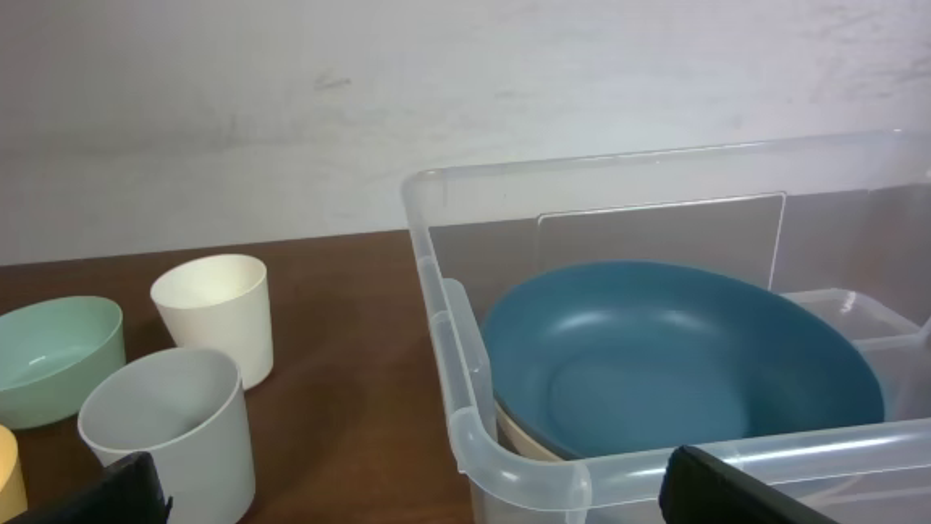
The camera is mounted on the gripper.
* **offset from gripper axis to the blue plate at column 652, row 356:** Right by 16 cm; down by 12 cm.
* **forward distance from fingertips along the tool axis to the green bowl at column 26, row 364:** 27 cm.
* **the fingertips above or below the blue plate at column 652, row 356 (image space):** Below.
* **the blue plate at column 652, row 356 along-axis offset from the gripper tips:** 23 cm.
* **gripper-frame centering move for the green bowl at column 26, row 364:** Left by 31 cm; down by 16 cm.
